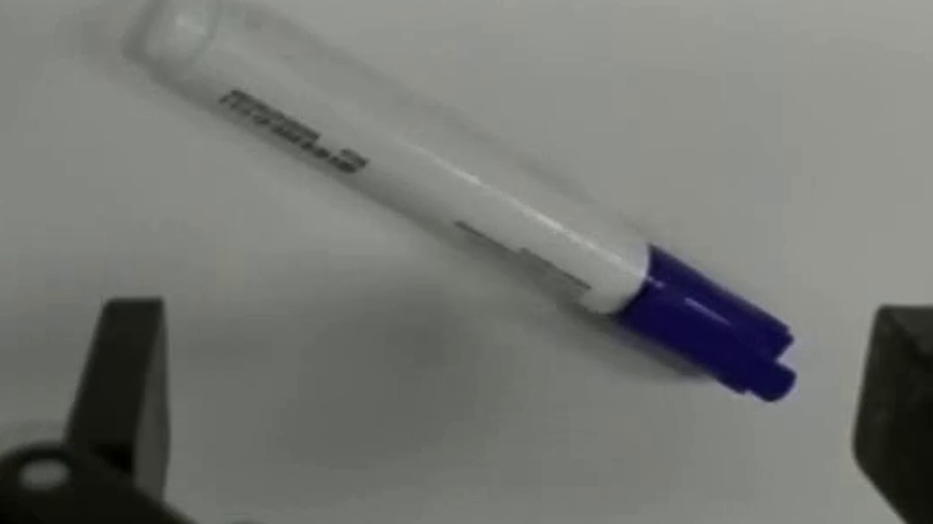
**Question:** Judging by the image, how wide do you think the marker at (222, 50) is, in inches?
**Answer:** 0.7in

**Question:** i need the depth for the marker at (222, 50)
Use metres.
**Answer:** 0.209m

